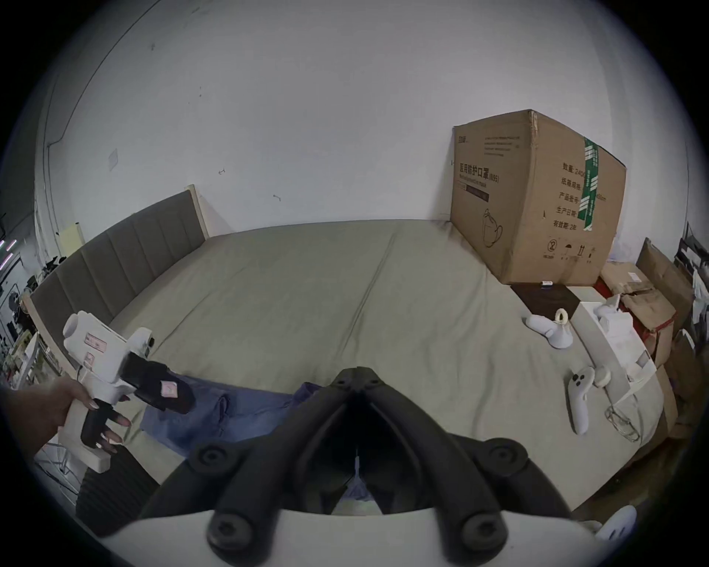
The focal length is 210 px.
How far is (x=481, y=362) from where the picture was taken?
329mm

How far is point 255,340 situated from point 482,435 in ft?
1.517

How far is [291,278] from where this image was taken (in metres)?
0.619

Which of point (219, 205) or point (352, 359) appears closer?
point (352, 359)

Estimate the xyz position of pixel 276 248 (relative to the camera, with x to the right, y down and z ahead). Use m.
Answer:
(-0.330, -0.151, 0.841)

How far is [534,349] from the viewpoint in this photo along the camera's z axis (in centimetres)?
32.3

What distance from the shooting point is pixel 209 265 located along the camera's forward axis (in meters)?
0.778

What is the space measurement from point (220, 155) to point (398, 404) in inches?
54.47

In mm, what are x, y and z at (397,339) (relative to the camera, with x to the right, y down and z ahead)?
(86, 109, 399)

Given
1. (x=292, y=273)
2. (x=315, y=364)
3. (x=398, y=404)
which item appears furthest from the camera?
(x=292, y=273)

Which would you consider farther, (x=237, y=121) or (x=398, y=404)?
(x=237, y=121)

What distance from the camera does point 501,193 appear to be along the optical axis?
0.496m

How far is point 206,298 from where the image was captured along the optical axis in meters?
0.562

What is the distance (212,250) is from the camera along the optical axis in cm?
94.3

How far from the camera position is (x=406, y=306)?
1.562 ft

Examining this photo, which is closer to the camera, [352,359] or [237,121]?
[352,359]

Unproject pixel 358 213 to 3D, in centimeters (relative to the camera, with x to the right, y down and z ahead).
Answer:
(1.9, -36.7, 106.0)

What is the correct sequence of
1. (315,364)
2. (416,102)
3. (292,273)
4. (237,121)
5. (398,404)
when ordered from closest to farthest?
(398,404)
(315,364)
(292,273)
(416,102)
(237,121)

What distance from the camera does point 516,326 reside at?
0.382 m

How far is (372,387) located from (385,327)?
351mm

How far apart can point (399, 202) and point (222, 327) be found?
945 mm

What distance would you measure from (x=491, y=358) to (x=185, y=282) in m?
1.015

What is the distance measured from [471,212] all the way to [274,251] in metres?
0.818
